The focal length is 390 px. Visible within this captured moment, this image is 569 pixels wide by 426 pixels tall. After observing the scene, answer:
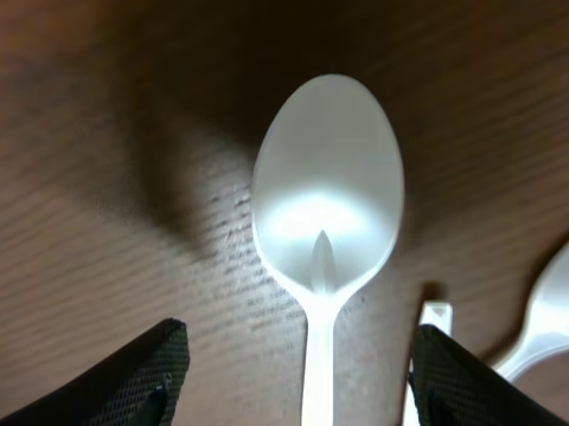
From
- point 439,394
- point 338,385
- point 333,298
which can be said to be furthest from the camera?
point 338,385

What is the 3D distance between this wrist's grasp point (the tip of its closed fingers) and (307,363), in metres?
0.04

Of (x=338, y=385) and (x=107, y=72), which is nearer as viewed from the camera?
(x=107, y=72)

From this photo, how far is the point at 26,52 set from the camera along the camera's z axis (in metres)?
0.09

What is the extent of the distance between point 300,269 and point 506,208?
60mm

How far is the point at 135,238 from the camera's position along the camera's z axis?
11.1 cm

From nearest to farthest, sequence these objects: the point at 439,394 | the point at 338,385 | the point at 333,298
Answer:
the point at 439,394 → the point at 333,298 → the point at 338,385

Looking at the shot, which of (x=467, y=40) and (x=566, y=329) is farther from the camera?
(x=566, y=329)

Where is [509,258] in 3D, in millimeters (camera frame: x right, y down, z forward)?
(67, 14, 113)

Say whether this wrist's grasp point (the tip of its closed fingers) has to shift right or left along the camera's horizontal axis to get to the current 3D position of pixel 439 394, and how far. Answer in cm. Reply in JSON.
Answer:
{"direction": "right", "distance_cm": 3.1}

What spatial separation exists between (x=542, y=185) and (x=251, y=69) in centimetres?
8.3

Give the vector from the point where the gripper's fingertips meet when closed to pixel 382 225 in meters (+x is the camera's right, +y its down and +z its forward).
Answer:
(0.022, -0.031, 0.004)

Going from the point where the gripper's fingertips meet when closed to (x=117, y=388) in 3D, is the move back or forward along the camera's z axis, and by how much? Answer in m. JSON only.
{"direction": "back", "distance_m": 0.027}

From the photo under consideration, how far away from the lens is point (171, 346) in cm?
9.2

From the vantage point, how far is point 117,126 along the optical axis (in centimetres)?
9.7

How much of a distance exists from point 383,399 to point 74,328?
0.11 m

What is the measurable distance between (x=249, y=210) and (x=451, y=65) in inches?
2.45

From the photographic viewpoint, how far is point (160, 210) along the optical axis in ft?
0.35

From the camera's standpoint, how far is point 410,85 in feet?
0.30

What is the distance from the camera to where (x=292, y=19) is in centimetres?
8.5

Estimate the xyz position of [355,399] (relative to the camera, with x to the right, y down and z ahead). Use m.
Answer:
(0.026, 0.069, 0.140)

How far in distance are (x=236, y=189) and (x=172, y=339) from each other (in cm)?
4.1

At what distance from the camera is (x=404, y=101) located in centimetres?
9.3

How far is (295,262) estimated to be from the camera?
103 millimetres

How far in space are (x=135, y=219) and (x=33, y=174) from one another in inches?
1.10

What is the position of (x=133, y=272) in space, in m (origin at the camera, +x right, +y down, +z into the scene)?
(-0.045, 0.018, 0.116)

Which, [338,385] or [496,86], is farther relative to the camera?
[338,385]
